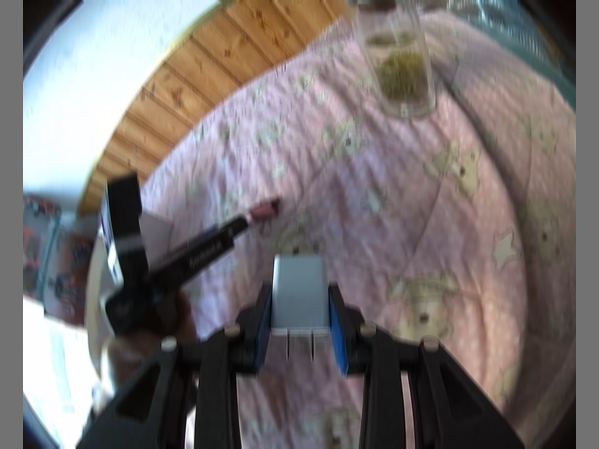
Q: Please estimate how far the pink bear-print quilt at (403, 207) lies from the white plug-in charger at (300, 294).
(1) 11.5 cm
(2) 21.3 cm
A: (1) 11.5 cm
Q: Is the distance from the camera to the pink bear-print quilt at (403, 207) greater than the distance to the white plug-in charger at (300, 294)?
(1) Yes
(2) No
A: (1) Yes
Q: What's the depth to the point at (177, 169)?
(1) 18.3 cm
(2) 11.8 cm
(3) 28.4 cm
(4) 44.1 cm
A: (4) 44.1 cm
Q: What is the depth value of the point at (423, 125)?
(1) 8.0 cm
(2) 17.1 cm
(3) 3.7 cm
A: (2) 17.1 cm
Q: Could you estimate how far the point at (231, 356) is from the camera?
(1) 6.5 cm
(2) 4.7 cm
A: (1) 6.5 cm
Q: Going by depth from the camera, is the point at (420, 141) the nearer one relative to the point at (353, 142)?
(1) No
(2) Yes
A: (2) Yes
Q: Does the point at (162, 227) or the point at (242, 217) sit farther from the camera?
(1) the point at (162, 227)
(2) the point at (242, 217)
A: (1) the point at (162, 227)
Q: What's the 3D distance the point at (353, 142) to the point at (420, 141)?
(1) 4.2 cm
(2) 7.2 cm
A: (2) 7.2 cm
